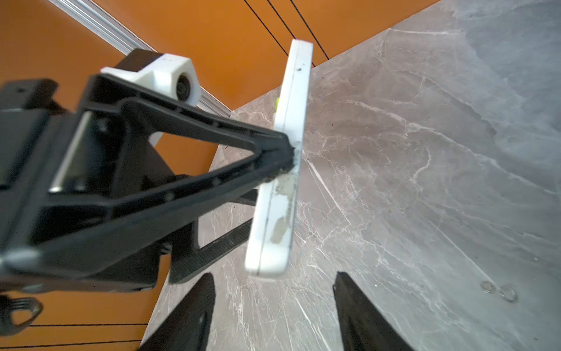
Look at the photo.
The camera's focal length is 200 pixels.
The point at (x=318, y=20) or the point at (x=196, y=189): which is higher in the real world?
point at (x=196, y=189)
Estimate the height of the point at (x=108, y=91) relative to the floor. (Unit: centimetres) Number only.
24.8
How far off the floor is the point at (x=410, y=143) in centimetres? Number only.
0.0
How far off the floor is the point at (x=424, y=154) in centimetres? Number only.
0.0
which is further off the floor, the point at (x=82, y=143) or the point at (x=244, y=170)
point at (x=82, y=143)
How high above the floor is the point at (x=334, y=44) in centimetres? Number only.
2.1
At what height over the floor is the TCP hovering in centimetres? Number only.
16.1
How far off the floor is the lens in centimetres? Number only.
23.8
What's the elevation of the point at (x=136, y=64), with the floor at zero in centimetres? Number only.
25.0
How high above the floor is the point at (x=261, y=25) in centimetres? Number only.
13.2
